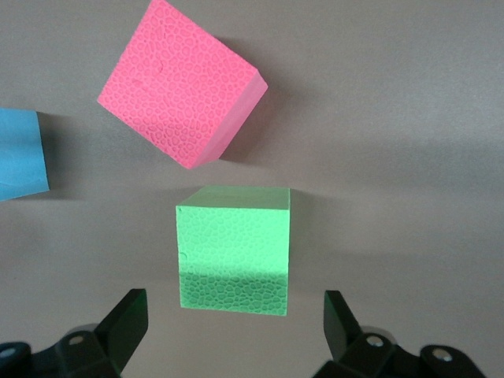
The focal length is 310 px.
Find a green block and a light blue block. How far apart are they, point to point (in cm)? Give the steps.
Green block: at (235, 248), depth ~ 15.9 cm
Light blue block: at (20, 153), depth ~ 21.2 cm
Offset across the image ~ 16.4 cm
Depth offset = 21.2 - 15.9 = 5.3 cm
Distance = sqrt(offset across the image**2 + depth offset**2) = sqrt(16.4**2 + 5.3**2) = 17.2 cm
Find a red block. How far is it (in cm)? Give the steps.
Position in the image: (183, 83)
Edges: (142, 135), (215, 38)
Span in pixels = sqrt((215 - 142)**2 + (135 - 38)**2) = 121 px
True span ~ 5.9 cm
Depth = focal length * true span / span in pixels = 310 * 5.9 / 121 = 15.1 cm
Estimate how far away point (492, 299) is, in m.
0.21
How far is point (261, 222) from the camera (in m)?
0.15
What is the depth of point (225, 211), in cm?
15.7
